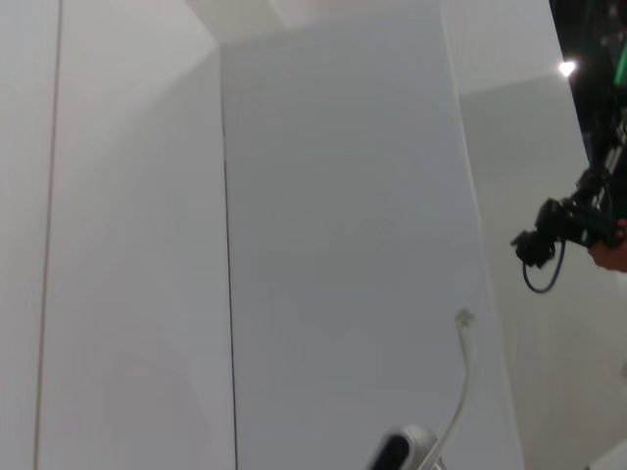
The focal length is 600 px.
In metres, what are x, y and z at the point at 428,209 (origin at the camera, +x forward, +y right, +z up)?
(0.903, 0.183, 0.044)

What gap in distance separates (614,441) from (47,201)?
1.748 m

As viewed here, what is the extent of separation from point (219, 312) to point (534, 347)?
4.227 feet

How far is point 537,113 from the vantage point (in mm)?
2019

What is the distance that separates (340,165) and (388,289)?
218 millimetres

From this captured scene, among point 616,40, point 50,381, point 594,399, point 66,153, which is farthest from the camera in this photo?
point 616,40

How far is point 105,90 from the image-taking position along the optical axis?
2.370ft

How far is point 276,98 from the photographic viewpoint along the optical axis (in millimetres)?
1028

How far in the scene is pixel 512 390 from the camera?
1848 millimetres

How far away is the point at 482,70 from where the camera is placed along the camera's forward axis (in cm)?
211.2

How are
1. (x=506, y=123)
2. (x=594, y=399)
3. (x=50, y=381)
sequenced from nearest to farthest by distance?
(x=50, y=381) → (x=594, y=399) → (x=506, y=123)

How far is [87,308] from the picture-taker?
2.041 feet

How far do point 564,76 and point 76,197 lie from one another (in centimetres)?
184.2

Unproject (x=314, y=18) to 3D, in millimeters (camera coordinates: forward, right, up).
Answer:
(2094, 26, 769)

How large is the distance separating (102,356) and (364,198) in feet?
1.542

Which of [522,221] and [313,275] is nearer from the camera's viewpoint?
[313,275]

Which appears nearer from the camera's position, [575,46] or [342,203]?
[342,203]

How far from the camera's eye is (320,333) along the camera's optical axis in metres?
0.897

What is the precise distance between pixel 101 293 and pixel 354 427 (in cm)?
40.6

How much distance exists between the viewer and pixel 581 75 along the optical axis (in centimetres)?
568.8

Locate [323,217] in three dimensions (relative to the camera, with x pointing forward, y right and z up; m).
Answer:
(0.946, 0.026, 0.032)

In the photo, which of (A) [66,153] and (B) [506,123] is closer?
(A) [66,153]

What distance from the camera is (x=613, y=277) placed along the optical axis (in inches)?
73.09
